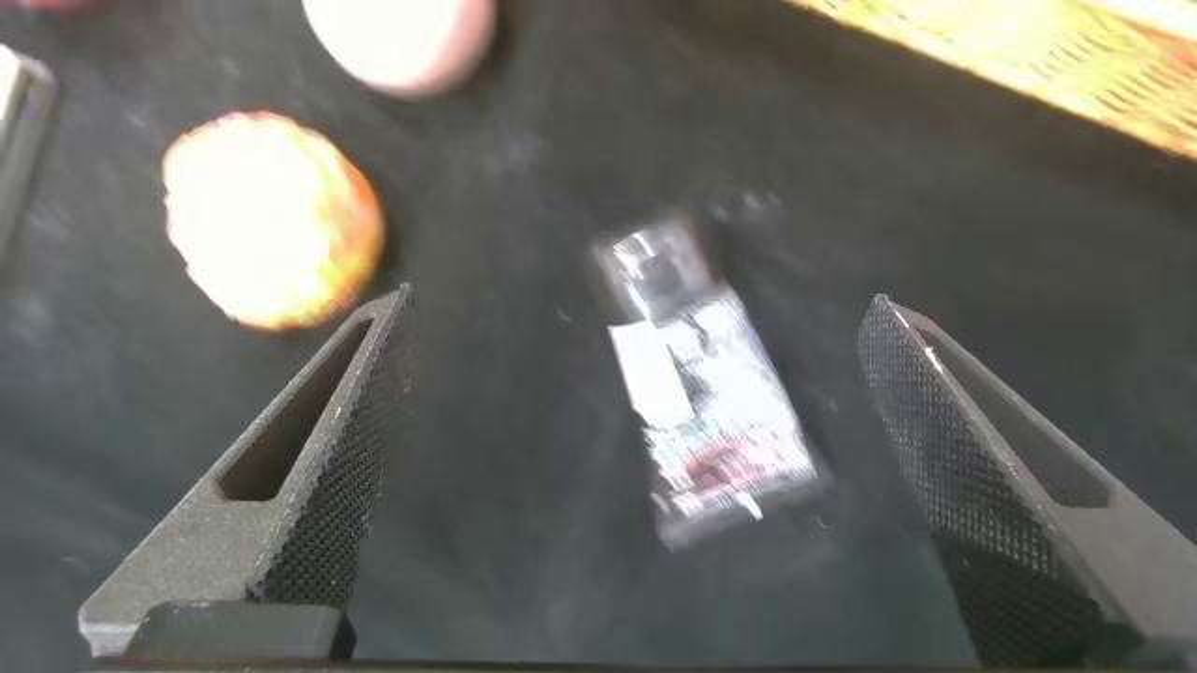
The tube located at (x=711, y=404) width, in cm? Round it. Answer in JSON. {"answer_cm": 5}
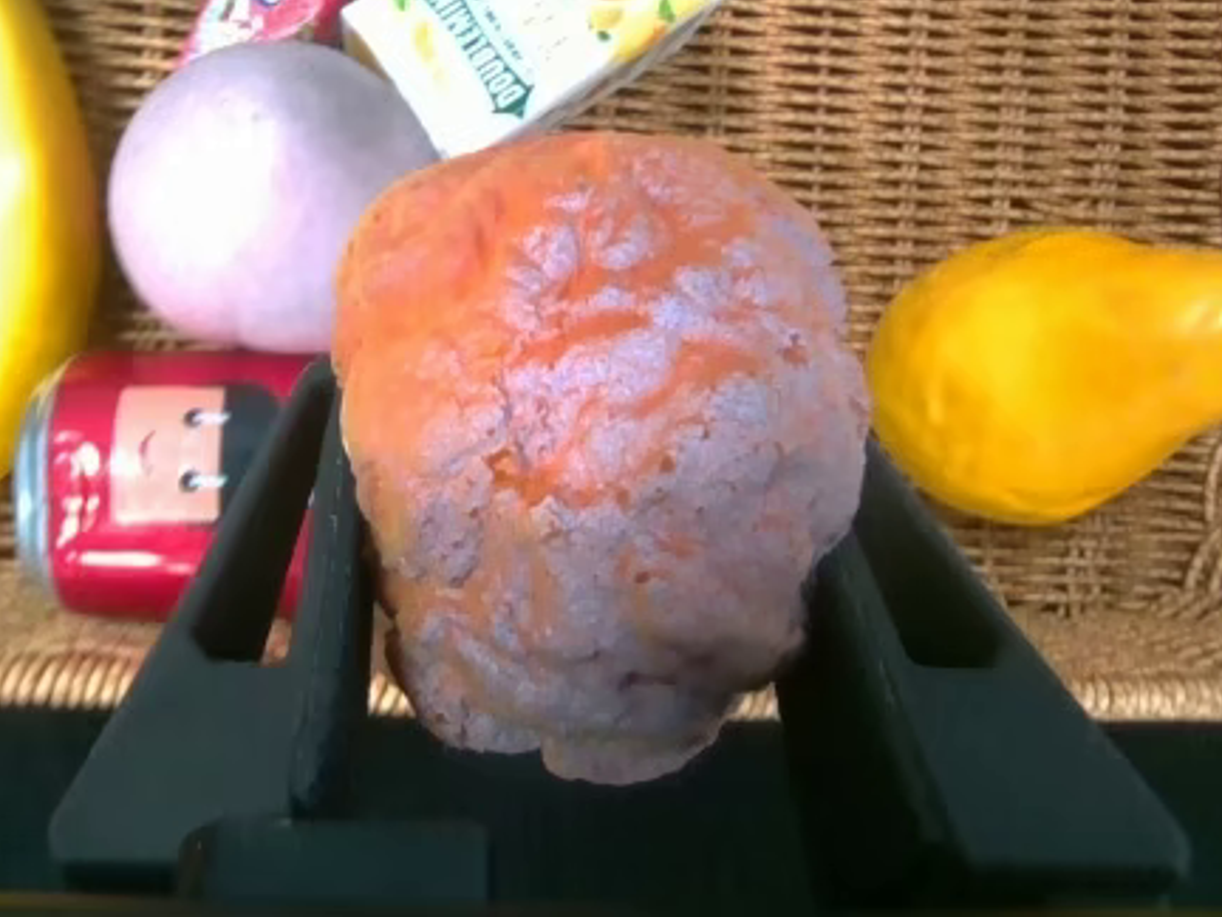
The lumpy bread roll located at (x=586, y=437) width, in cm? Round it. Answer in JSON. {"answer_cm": 5}
